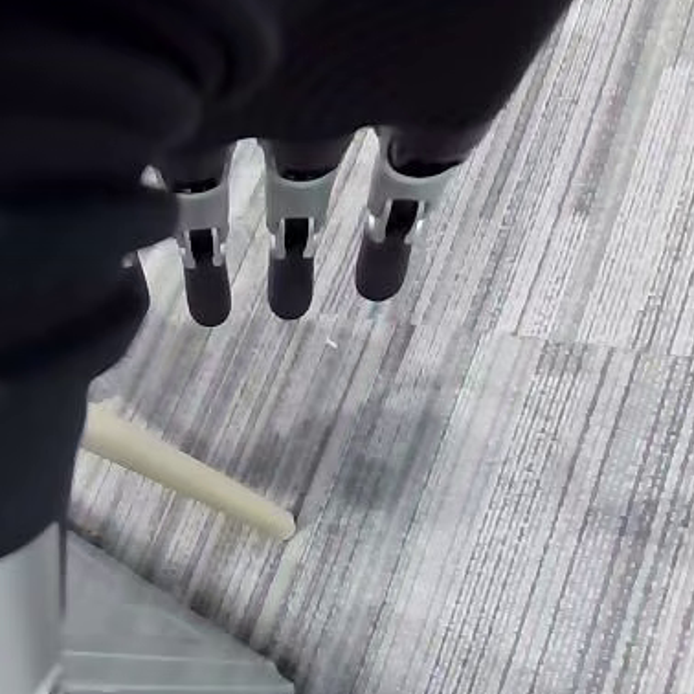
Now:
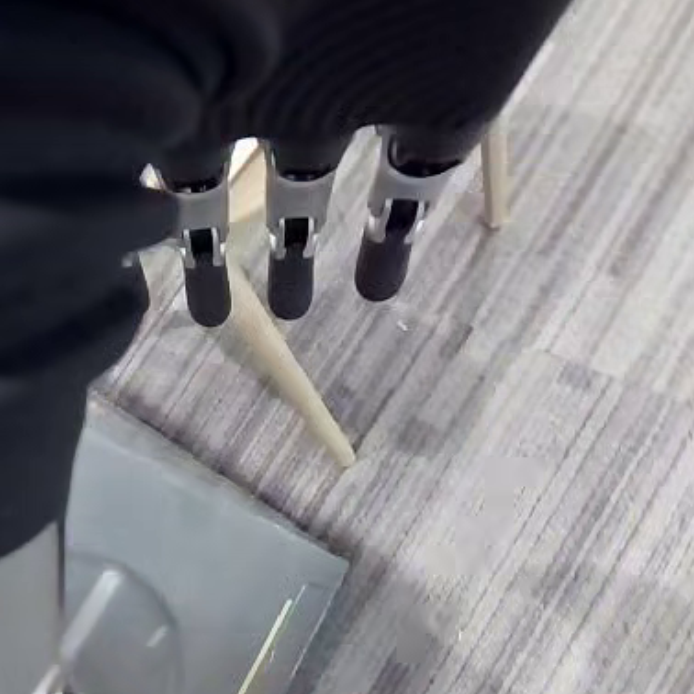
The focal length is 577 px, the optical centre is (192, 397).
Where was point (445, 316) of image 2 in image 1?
[379, 319]
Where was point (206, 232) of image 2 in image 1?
on the gripper
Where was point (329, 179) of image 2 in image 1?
on the gripper
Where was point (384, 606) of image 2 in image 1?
out of view
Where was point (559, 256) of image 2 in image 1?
[506, 210]
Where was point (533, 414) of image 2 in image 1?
[513, 422]
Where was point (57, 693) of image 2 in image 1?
on the gripper
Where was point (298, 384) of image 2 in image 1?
[138, 448]
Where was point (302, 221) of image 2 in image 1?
on the gripper
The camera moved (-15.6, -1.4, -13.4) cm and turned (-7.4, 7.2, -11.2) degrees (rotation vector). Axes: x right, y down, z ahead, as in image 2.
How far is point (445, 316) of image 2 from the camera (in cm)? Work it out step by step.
Same point in image 1: (379, 319)
Lens distortion: small
With the camera's turn undone = (379, 319) rotated by (7.4, -7.2, 11.2) degrees = (324, 277)
Parallax in x = 324 - 445 = -121 px
Pixels from centre = 324 - 192 = 132 px
Depth = (focal length * move right - pixels from centre * move ahead) / parallax = (577 * (-15.6) - 132 * (-13.4)) / (-121) = (-9001.2 - (-1768.8)) / (-121) = -7232.4 / (-121) = 59.8 cm
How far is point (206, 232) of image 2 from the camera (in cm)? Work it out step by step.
Same point in image 1: it moves with the camera, so can't triangulate
Depth by eye ≈ 15.5 cm
